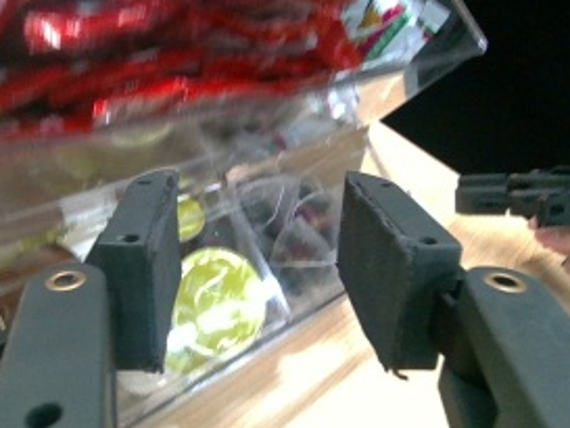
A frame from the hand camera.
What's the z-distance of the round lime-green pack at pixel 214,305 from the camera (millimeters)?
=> 219 millimeters
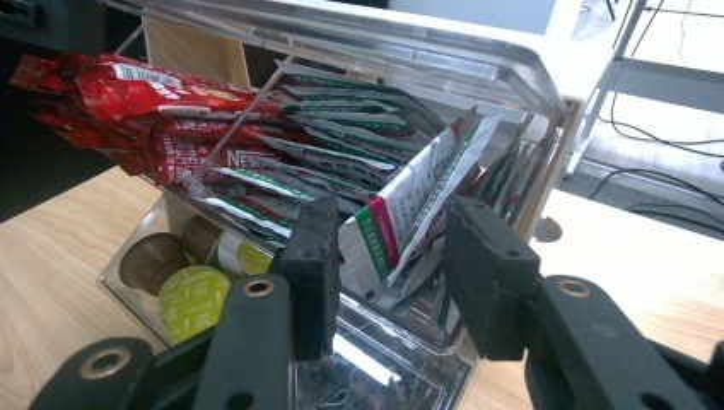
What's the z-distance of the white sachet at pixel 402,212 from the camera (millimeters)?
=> 160 millimeters
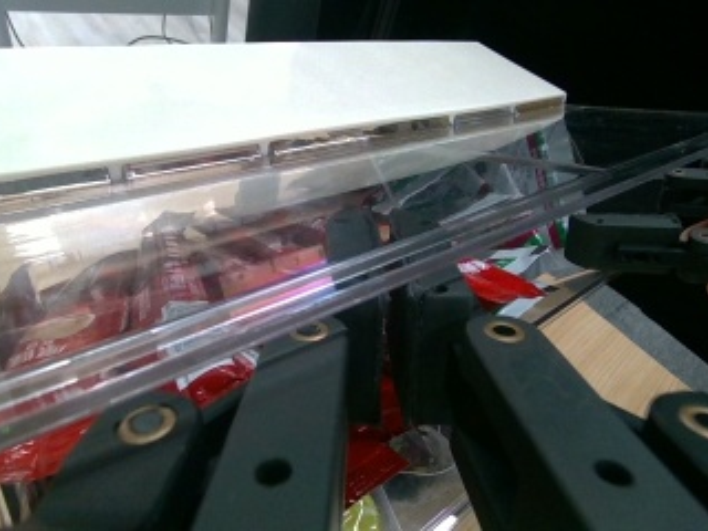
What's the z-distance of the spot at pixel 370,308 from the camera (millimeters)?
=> 85 millimeters
